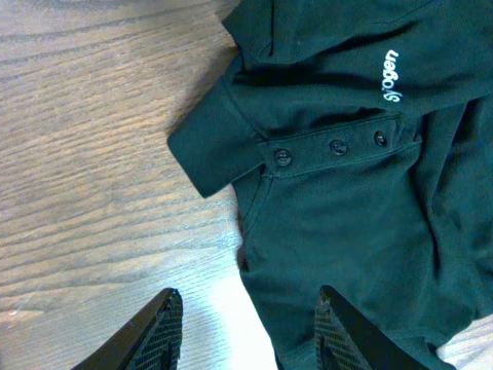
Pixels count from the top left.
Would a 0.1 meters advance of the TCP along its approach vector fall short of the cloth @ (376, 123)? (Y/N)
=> Y
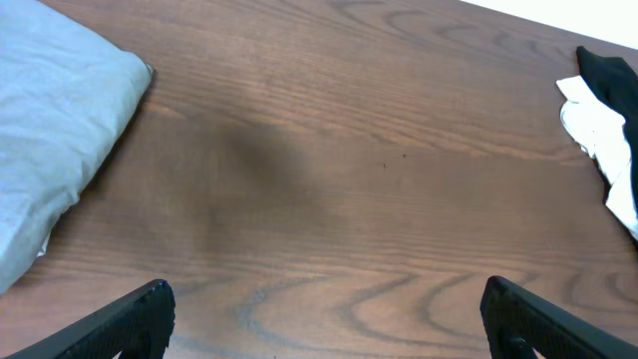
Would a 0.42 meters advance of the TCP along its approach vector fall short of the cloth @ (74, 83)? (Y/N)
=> N
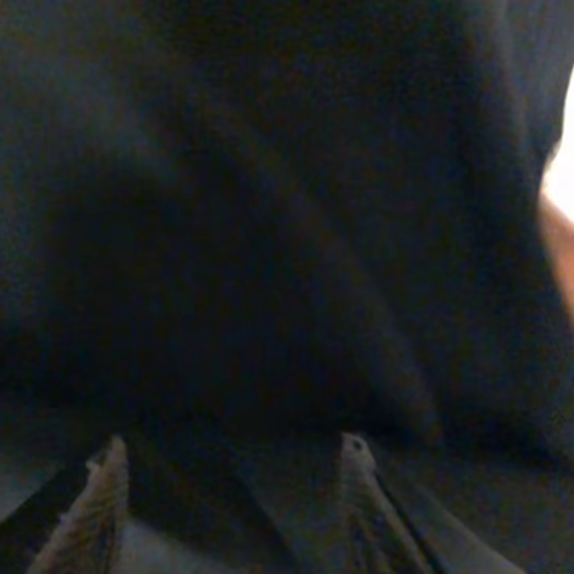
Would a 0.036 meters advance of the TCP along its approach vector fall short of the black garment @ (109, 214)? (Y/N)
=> Y
